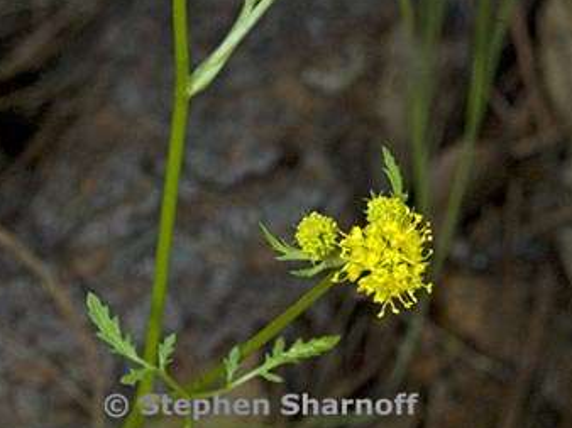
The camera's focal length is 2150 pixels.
the yellow flower cluster at (374, 251) physical width: 1.5 centimeters.
camera-to-green stem at (180, 60) distance: 26.0 centimeters.
camera depth of the yellow flower cluster at (374, 251): 24.5 centimeters.
